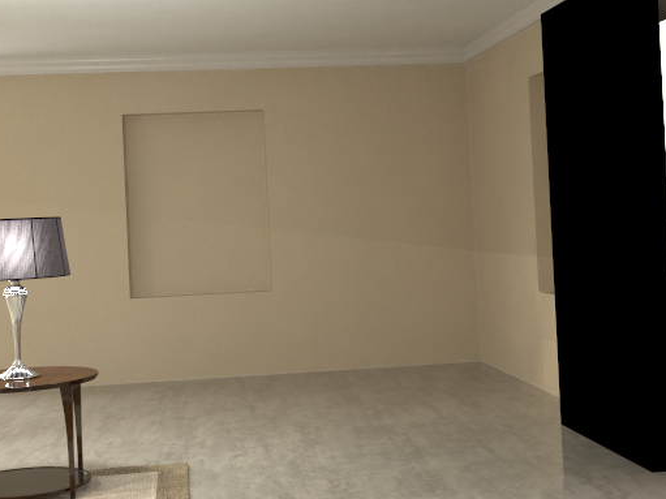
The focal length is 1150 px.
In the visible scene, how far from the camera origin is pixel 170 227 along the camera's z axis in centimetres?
851

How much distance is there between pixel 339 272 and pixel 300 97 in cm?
133

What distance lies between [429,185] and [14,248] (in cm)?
438

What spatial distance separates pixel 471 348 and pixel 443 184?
4.08ft

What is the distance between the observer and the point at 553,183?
235 inches

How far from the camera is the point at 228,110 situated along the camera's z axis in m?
8.40

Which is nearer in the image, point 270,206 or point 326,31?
point 326,31

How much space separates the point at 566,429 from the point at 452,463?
93 cm

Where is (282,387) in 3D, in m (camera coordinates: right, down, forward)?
(-0.34, 0.93, 7.81)

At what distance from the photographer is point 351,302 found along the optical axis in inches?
337

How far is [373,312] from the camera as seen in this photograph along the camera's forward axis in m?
8.58

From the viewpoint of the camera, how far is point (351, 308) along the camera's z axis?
8.55 meters

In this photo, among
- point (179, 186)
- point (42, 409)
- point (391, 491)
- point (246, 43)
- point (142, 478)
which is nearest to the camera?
point (391, 491)

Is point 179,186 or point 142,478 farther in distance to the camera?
point 179,186

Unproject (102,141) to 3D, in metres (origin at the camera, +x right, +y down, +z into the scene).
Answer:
(-1.67, -0.78, 8.29)

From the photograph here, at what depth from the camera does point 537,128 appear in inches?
282

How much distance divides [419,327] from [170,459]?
335cm

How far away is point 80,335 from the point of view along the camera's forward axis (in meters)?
8.30

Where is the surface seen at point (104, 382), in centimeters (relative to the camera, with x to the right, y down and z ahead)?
(-164, 95, 833)

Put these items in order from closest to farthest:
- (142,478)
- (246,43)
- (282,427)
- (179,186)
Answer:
(142,478), (282,427), (246,43), (179,186)

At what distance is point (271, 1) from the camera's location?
6474 mm

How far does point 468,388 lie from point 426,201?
5.74ft

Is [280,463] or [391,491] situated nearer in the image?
[391,491]
